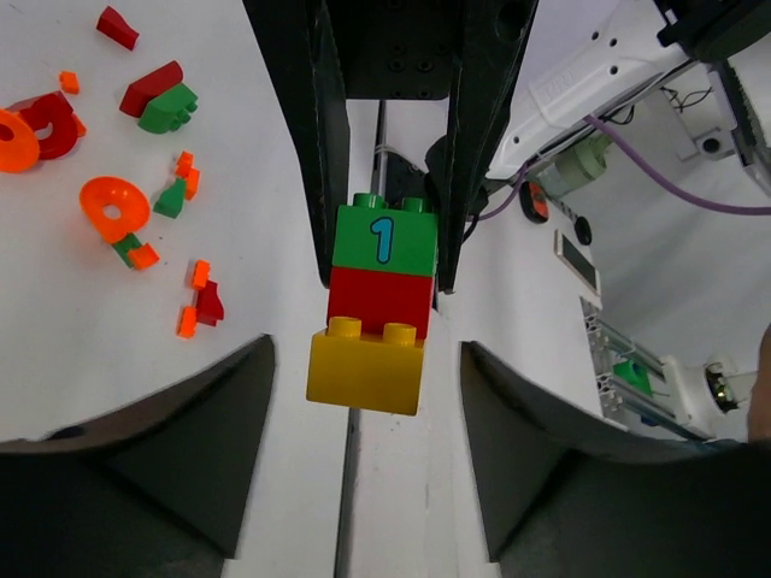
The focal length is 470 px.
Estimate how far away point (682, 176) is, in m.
1.03
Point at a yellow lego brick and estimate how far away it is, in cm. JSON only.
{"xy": [368, 372], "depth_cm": 13.0}
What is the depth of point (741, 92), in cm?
57.2
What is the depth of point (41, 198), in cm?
33.8
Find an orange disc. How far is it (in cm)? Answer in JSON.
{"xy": [19, 147], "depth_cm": 32.3}
